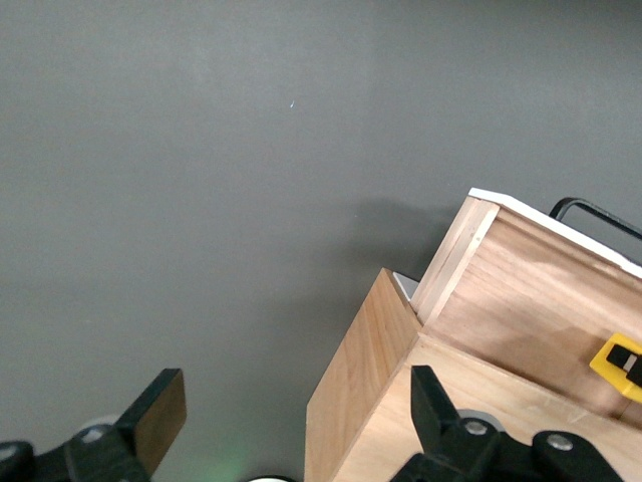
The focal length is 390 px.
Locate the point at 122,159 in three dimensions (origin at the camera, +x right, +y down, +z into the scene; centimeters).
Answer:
(-26.3, -11.3, 50.6)

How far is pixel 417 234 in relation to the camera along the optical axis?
1.786ft

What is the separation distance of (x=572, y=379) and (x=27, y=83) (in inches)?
29.02

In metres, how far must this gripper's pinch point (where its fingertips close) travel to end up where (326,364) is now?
0.439

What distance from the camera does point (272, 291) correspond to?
0.556 metres

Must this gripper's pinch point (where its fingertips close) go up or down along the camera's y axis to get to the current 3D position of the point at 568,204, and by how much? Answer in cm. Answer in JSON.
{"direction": "up", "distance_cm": 10.3}

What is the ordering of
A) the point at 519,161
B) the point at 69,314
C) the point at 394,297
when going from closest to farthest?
the point at 394,297
the point at 519,161
the point at 69,314

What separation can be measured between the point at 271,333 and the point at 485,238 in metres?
0.330

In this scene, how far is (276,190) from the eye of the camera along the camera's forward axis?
0.520 metres

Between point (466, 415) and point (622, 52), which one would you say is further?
point (622, 52)

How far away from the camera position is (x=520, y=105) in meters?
0.501

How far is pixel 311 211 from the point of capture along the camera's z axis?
0.528m

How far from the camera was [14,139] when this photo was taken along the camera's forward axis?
1.631 ft

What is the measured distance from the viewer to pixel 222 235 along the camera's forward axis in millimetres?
534

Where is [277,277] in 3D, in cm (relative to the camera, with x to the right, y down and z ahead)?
(-6.6, 4.6, 55.1)

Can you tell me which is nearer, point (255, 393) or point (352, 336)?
point (352, 336)

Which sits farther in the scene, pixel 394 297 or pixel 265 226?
pixel 265 226

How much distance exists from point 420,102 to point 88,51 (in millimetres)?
417

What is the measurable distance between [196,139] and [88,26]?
0.584 ft

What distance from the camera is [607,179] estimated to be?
1.733 feet

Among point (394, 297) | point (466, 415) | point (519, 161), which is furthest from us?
point (519, 161)

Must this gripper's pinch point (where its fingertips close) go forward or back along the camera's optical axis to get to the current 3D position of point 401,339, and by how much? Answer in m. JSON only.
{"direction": "forward", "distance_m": 0.219}

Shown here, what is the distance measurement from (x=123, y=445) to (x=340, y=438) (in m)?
0.358

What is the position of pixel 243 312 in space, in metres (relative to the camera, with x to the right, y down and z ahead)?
(-0.117, 0.098, 0.563)

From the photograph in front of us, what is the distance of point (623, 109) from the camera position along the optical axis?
504 mm

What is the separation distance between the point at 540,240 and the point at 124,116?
1.661 feet

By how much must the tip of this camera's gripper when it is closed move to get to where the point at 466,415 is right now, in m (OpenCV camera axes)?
(0.141, 0.093, 0.190)
